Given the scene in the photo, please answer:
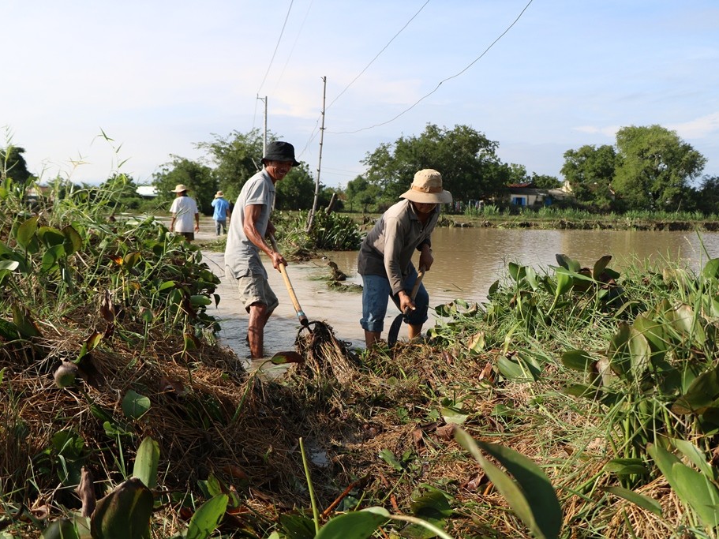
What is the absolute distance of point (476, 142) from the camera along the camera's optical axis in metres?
61.5

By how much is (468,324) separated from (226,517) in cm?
256

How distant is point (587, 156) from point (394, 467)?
75563mm

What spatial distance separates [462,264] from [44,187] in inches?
428

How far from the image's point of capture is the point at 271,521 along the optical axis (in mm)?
2290

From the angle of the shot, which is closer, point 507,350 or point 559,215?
point 507,350

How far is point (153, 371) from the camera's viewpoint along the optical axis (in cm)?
286

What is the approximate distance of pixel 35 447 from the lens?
226 centimetres

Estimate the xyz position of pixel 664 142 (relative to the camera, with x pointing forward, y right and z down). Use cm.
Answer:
(6307, 3089, -1286)

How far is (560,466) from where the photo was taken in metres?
2.42

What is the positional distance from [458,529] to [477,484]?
0.39 meters

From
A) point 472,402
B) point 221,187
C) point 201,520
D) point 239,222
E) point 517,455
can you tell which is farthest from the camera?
point 221,187

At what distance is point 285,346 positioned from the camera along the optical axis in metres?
5.85

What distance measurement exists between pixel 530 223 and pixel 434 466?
36.9 meters

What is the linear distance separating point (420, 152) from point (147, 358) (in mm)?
59258

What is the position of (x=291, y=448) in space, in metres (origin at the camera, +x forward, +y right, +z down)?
(3.31, -0.36, 0.96)

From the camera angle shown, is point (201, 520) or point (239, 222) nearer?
point (201, 520)

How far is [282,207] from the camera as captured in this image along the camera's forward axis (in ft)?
134

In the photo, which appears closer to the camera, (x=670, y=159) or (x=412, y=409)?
(x=412, y=409)

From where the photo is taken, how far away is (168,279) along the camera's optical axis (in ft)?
14.1

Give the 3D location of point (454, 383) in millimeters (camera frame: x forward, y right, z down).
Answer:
(3668, 564, 677)

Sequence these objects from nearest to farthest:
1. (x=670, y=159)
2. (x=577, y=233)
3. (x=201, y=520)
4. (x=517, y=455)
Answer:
(x=517, y=455)
(x=201, y=520)
(x=577, y=233)
(x=670, y=159)

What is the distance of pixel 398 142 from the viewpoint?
2488 inches
